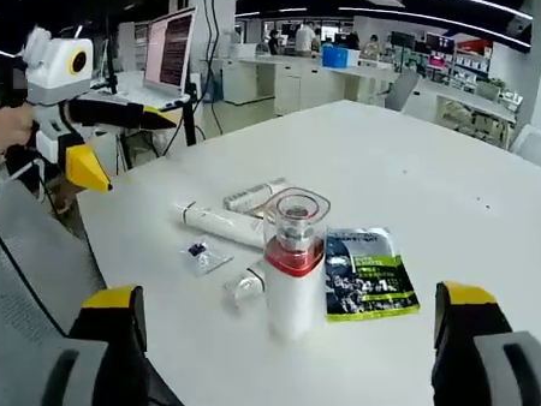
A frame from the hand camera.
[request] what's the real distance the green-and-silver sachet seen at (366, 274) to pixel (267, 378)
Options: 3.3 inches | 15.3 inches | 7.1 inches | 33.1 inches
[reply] 7.1 inches
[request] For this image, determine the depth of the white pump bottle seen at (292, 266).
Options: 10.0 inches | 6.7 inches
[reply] 6.7 inches
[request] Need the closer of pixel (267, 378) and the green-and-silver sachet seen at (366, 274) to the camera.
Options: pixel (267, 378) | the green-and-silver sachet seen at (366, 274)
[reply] pixel (267, 378)
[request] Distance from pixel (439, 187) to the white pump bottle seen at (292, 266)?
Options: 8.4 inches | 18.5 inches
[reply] 18.5 inches
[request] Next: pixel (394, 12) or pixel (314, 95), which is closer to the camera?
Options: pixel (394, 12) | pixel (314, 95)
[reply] pixel (314, 95)
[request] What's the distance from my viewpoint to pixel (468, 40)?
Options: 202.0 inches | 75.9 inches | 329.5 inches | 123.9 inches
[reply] 123.9 inches
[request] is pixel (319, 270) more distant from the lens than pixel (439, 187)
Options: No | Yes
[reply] No
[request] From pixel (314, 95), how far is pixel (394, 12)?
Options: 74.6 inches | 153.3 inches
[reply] 153.3 inches
